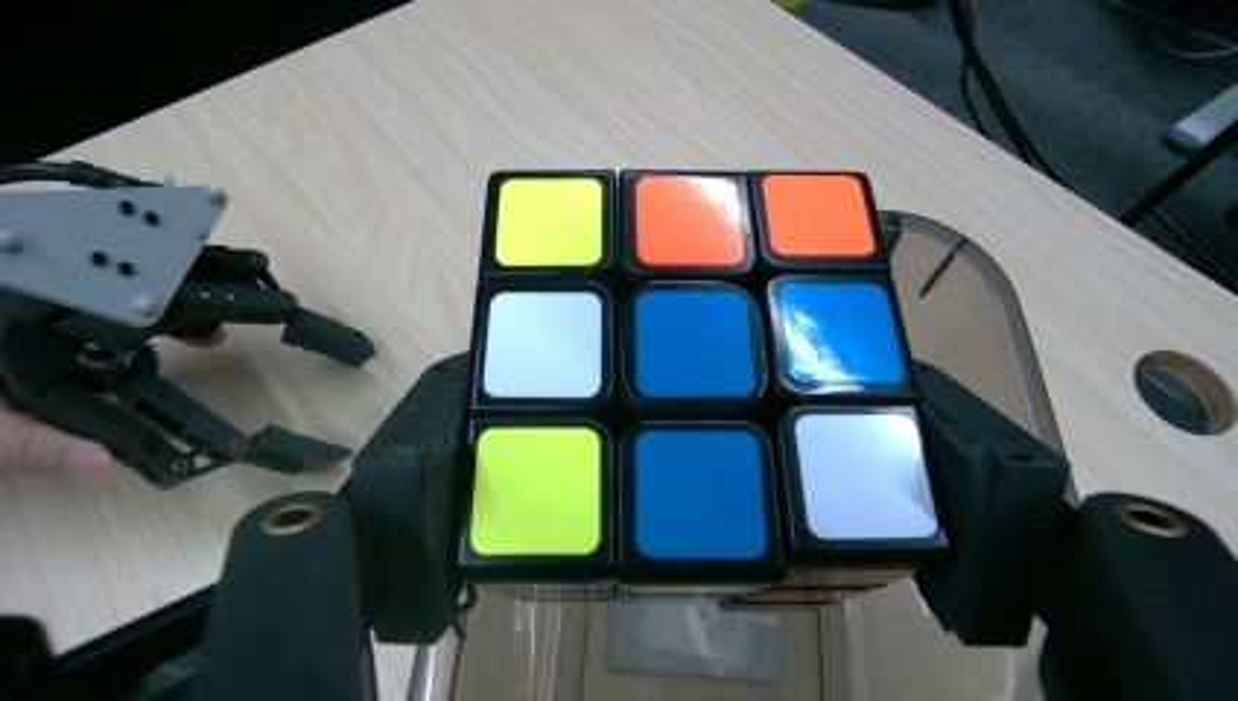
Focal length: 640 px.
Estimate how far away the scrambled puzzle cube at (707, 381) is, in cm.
8.1
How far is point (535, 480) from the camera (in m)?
0.075
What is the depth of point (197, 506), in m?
0.292
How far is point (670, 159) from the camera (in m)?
0.410
